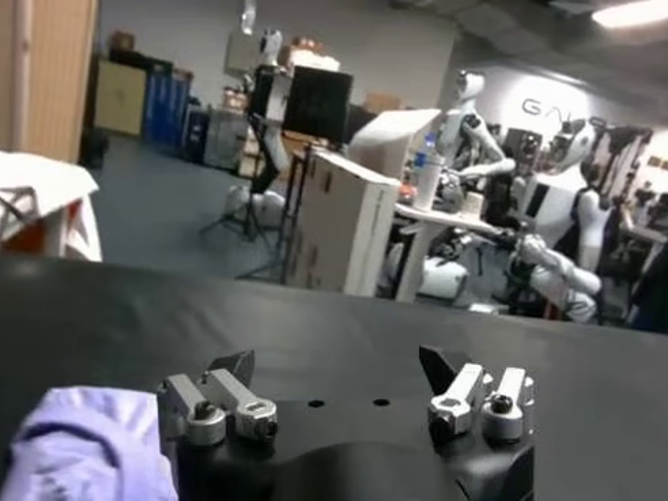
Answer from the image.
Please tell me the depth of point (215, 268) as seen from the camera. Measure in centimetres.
~271.8 centimetres
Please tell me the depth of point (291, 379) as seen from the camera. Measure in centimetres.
~42.2 centimetres
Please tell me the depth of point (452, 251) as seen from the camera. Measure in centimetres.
~232.9 centimetres
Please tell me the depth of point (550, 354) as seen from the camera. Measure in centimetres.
~62.5 centimetres
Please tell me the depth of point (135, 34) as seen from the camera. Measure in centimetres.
~653.6 centimetres
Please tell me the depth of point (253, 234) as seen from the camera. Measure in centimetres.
~356.9 centimetres
